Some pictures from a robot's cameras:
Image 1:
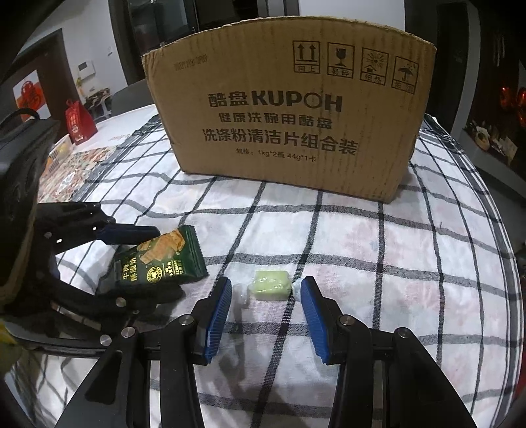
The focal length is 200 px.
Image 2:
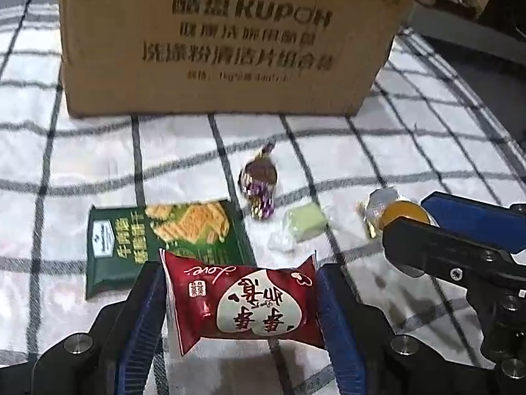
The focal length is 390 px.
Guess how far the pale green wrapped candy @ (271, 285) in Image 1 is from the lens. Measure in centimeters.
12.6

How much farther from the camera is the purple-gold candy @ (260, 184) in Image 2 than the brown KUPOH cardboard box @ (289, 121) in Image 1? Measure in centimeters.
8.9

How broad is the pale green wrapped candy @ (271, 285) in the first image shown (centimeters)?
2.8

